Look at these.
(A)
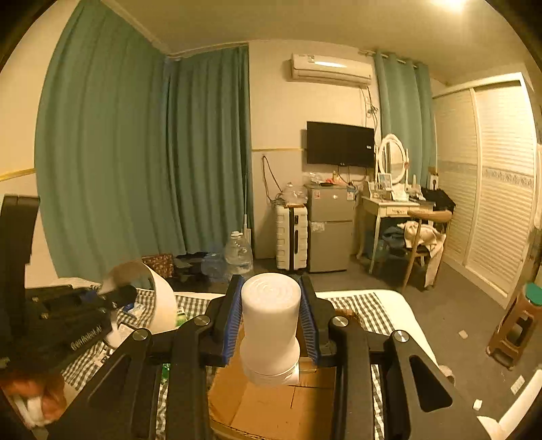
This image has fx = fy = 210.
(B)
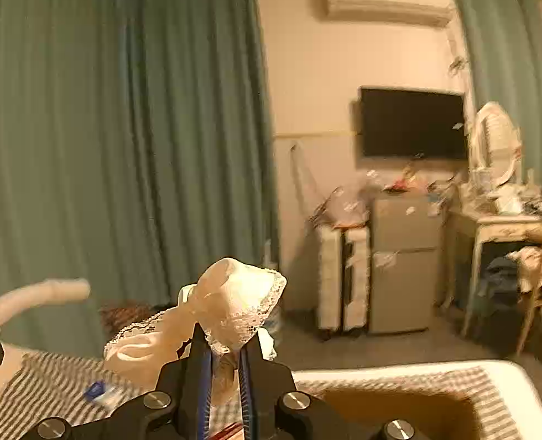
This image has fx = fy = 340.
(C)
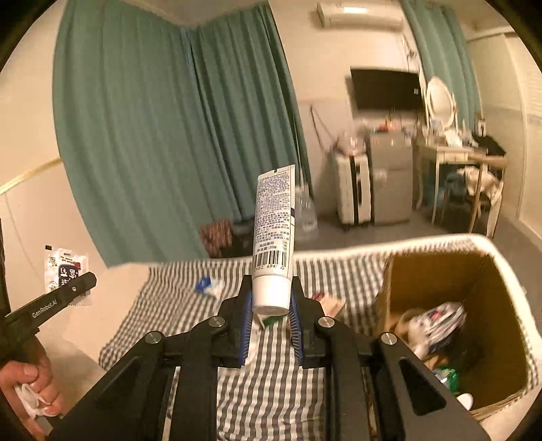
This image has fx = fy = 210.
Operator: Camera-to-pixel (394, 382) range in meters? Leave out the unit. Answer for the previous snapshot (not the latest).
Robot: 0.586
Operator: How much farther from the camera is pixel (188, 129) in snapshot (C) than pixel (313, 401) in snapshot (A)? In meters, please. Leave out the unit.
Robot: 1.283
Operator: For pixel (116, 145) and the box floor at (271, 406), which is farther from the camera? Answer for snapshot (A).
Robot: pixel (116, 145)
